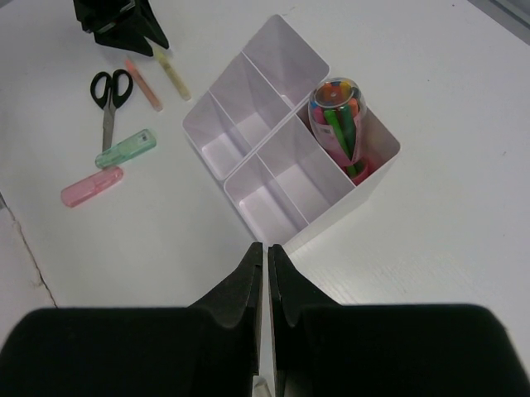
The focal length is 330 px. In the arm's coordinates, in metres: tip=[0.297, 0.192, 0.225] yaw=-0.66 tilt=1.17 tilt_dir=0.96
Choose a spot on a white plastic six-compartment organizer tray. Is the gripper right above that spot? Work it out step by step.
White plastic six-compartment organizer tray: at (269, 190)
Where the gripper would land: (291, 284)
Gap right in the picture: about -0.023 m
Gap up in the picture: about 0.115 m
Picture right, in the arm's axes = (cos(yaw), sin(yaw)) = (cos(-0.66), sin(-0.66)) = (0.790, -0.613)
Picture up, in the arm's axes = (-sin(yaw), cos(yaw)) = (0.613, 0.790)
Move = gap right * picture right + gap up * picture up = -0.023 * (0.790, -0.613) + 0.115 * (0.613, 0.790) = (0.052, 0.105) m
New position = tip + move = (0.297, 0.192) + (0.052, 0.105) = (0.349, 0.297) m
Length of the move = sqrt(0.052^2 + 0.105^2) = 0.117 m
Lined up (within 0.02 m)? 0.117 >= 0.02, so no
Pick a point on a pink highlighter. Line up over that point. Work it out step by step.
Pink highlighter: at (74, 194)
Where the gripper would land: (291, 284)
Gap right in the picture: about -0.283 m
Gap up in the picture: about 0.120 m
Picture right, in the arm's axes = (cos(yaw), sin(yaw)) = (cos(-0.66), sin(-0.66)) = (0.790, -0.613)
Picture up, in the arm's axes = (-sin(yaw), cos(yaw)) = (0.613, 0.790)
Move = gap right * picture right + gap up * picture up = -0.283 * (0.790, -0.613) + 0.120 * (0.613, 0.790) = (-0.150, 0.268) m
New position = tip + move = (0.297, 0.192) + (-0.150, 0.268) = (0.147, 0.460) m
Length of the move = sqrt((-0.150)^2 + 0.268^2) = 0.307 m
Lined up before moving (within 0.02 m)? 0.307 >= 0.02, so no
